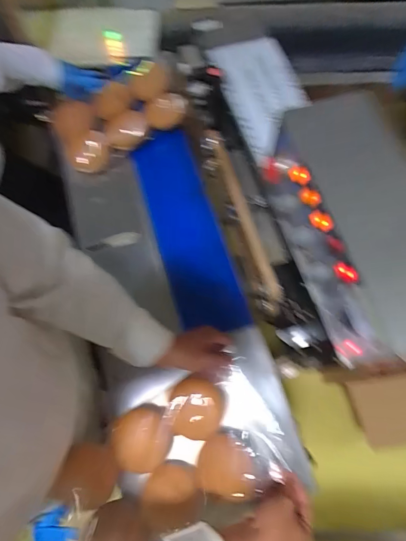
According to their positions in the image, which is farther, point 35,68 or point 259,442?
point 35,68

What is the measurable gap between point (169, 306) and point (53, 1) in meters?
0.98

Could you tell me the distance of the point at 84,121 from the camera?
72.9cm

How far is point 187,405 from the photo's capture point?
532mm

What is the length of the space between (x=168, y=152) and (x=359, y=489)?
4.267ft

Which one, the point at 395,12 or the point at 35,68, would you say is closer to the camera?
the point at 35,68

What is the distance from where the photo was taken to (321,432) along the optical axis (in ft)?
4.18

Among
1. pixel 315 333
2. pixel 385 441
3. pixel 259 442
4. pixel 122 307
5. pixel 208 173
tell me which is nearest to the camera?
pixel 122 307

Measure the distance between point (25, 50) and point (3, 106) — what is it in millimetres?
439

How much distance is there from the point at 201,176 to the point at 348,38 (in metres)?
0.74

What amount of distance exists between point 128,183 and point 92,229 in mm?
174

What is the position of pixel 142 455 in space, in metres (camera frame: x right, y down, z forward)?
(-0.097, 0.297, 0.523)

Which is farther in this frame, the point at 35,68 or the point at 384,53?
the point at 384,53

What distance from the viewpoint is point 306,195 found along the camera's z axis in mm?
444

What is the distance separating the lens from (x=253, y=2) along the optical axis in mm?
1072

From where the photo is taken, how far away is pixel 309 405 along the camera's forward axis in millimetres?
1316

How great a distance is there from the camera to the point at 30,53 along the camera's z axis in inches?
25.45

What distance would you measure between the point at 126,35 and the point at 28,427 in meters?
1.10

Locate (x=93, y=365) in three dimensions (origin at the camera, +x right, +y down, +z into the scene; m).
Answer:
(-0.214, 0.185, 0.635)

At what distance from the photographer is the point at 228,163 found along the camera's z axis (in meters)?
0.66

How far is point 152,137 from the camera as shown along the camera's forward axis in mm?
765

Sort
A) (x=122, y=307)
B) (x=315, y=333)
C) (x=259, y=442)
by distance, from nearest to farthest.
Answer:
(x=122, y=307)
(x=259, y=442)
(x=315, y=333)

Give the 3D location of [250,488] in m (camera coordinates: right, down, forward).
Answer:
(0.072, 0.326, 0.488)
